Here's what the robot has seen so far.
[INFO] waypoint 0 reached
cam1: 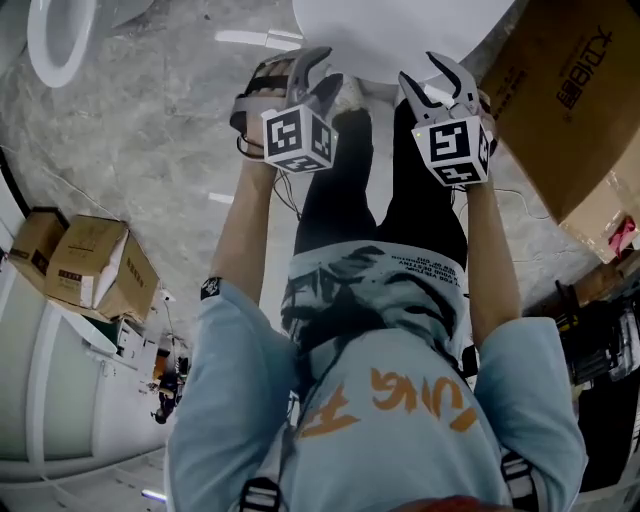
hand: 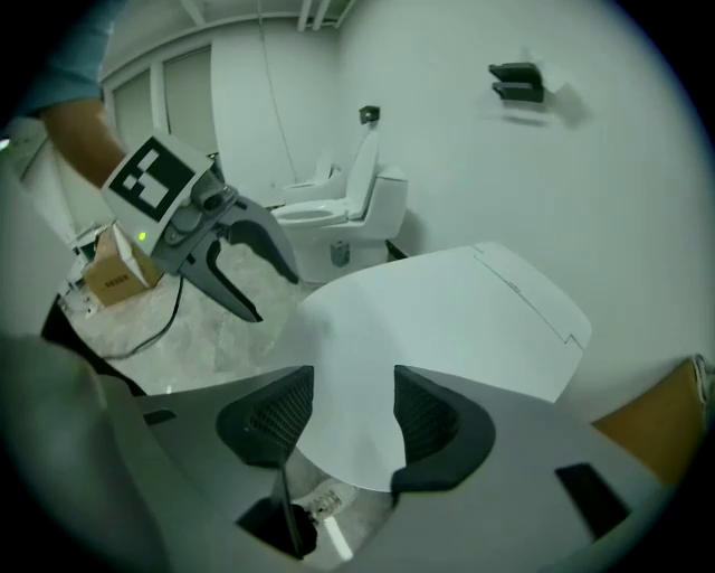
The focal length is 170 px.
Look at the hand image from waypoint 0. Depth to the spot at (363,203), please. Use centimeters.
~73.9 centimetres
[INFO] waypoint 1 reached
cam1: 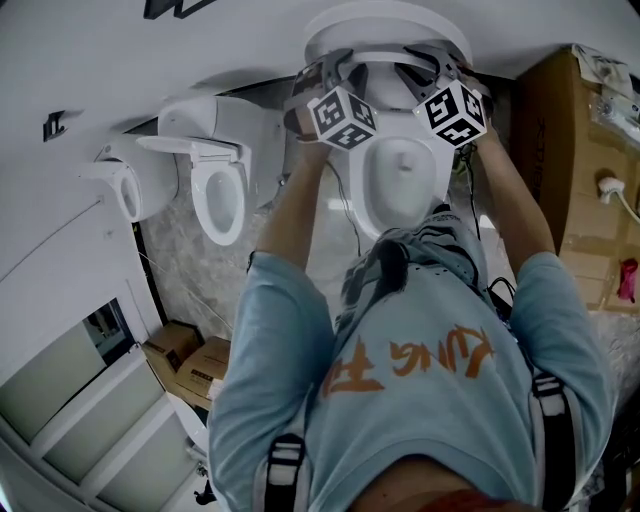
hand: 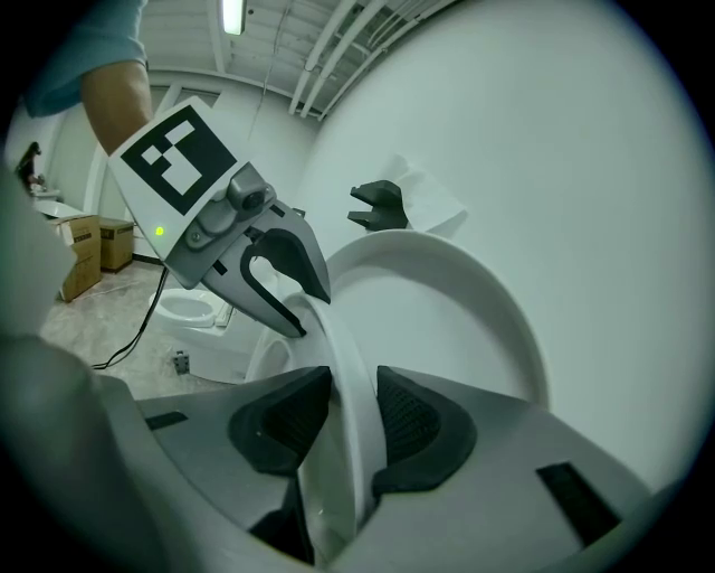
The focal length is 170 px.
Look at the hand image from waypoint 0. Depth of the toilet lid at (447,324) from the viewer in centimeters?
~26.1 centimetres
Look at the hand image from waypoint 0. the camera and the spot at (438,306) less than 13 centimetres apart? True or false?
false
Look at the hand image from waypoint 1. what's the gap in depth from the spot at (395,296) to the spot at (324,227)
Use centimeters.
~68.0 centimetres
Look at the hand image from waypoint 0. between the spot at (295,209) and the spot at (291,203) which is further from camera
the spot at (291,203)
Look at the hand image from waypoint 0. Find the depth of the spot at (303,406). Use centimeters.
~8.4 centimetres
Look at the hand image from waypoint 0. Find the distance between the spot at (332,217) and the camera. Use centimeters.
~74.9 centimetres
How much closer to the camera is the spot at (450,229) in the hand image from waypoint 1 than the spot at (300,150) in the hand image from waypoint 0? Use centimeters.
144.1 centimetres
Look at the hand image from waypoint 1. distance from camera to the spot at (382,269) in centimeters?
~19.0 centimetres
